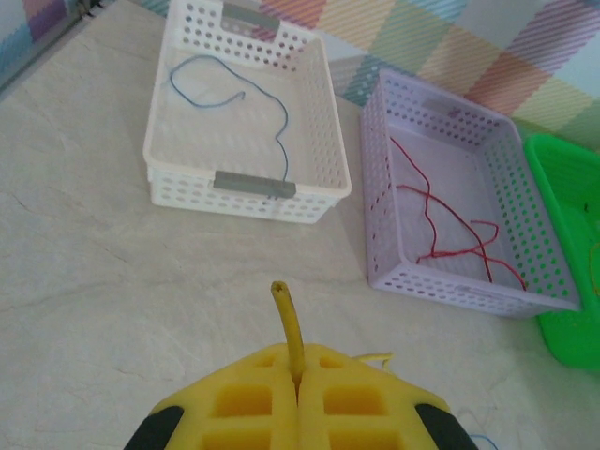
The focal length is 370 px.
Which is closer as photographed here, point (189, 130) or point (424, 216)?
point (189, 130)

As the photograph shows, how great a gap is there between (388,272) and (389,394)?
1.104 feet

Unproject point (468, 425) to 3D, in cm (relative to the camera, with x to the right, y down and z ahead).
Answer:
(18.6, 21.3, 38.9)

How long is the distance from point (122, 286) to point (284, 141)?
28.1 centimetres

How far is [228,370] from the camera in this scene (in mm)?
76

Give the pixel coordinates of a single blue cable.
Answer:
(281, 150)

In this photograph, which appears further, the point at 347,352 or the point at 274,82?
the point at 274,82

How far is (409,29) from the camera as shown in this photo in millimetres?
529

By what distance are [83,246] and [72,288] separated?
43 millimetres

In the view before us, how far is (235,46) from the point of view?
53.0cm

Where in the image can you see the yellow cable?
[288,318]

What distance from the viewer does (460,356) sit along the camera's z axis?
0.431m

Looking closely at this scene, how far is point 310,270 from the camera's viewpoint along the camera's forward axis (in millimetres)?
420

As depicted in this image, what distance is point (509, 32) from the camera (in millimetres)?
508

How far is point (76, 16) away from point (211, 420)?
2.225ft

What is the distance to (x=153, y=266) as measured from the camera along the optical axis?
36.1 centimetres

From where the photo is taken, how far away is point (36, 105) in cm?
40.7

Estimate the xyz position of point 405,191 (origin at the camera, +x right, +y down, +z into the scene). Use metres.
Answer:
(0.163, -0.051, 0.542)

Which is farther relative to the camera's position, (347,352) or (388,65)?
(388,65)
